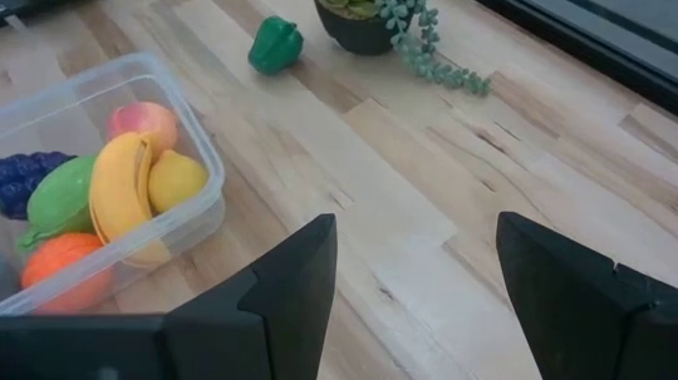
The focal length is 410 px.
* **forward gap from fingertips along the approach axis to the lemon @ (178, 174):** 174 mm
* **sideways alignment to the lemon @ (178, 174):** left: 156 mm
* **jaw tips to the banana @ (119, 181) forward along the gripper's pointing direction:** 151 mm
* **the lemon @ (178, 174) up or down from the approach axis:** down
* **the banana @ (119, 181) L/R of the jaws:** left
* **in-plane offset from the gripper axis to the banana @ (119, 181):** left: 184 mm, then down: 54 mm
